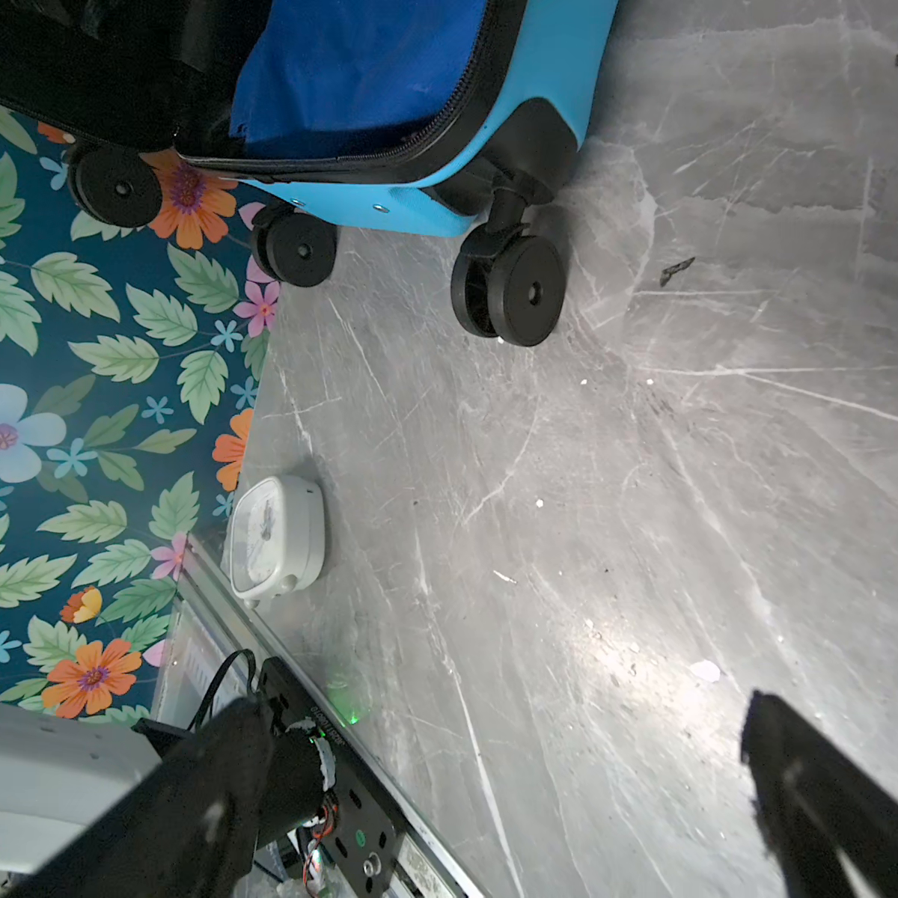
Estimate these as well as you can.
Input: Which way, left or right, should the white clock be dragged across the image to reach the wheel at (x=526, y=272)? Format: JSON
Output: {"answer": "right"}
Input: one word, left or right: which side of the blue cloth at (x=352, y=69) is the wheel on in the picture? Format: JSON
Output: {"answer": "right"}
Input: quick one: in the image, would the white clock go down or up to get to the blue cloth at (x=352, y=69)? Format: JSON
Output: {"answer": "up"}
